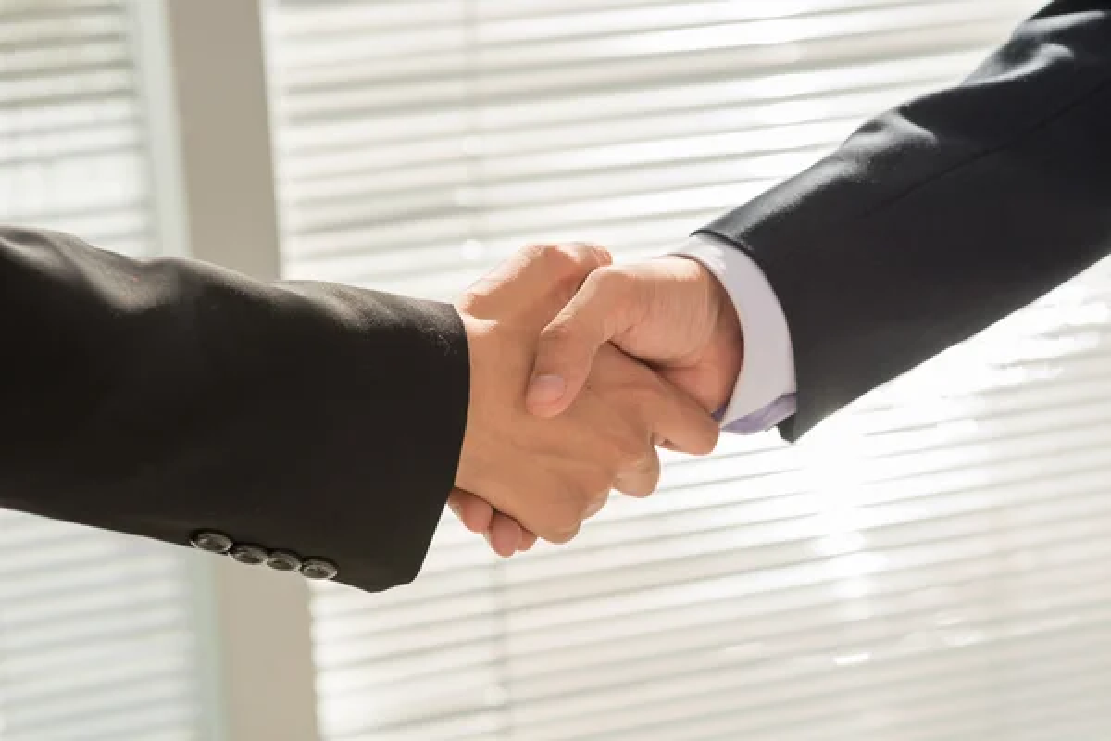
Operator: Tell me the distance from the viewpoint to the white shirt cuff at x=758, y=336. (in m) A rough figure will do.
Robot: 1.09
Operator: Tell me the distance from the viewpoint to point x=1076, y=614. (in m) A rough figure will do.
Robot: 1.39
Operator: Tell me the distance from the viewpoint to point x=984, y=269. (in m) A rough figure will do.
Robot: 1.09
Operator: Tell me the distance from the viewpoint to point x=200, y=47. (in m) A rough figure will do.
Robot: 1.14
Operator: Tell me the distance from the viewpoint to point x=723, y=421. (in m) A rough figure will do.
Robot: 1.15
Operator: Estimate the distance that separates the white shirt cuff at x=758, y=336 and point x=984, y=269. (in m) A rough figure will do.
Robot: 0.10
